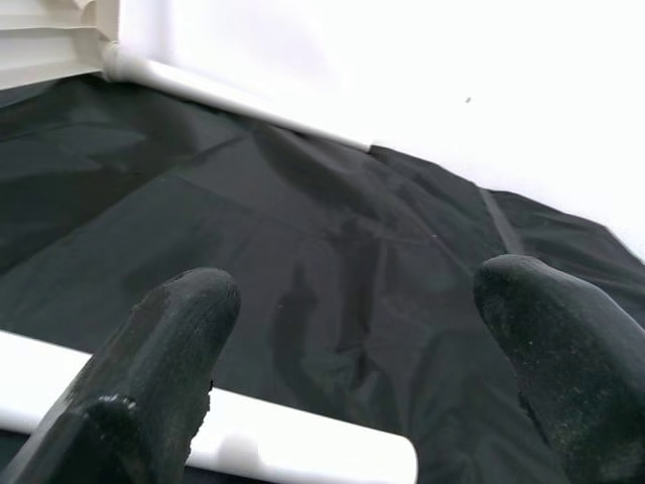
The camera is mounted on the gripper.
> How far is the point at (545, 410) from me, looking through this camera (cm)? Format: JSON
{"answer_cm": 7.5}
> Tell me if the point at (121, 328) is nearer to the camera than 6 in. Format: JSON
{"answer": true}
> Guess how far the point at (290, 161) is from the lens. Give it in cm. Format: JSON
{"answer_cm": 43.3}
